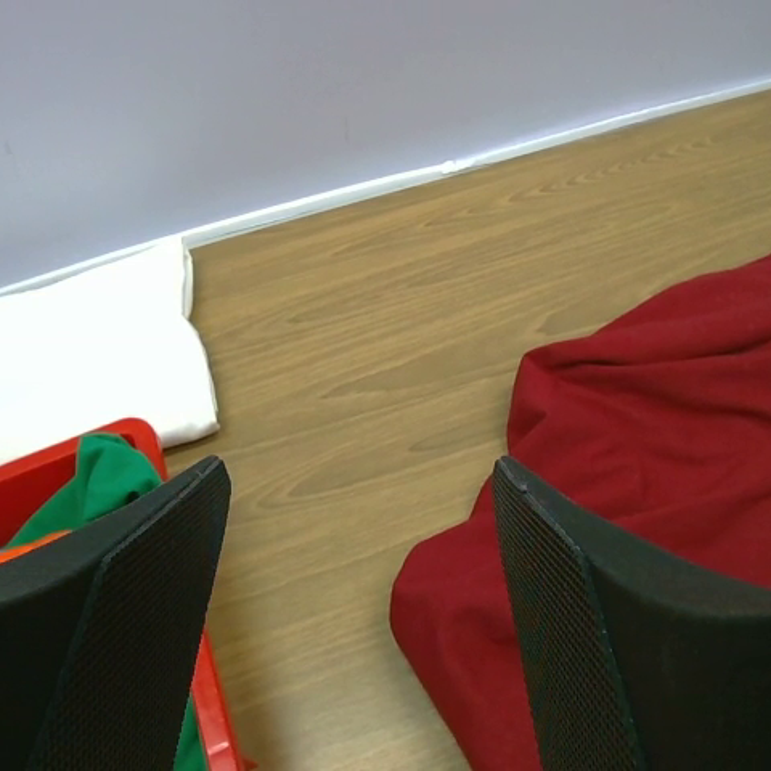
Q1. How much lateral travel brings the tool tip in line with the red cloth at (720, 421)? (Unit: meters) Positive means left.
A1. -0.248

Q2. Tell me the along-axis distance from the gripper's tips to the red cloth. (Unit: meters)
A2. 0.190

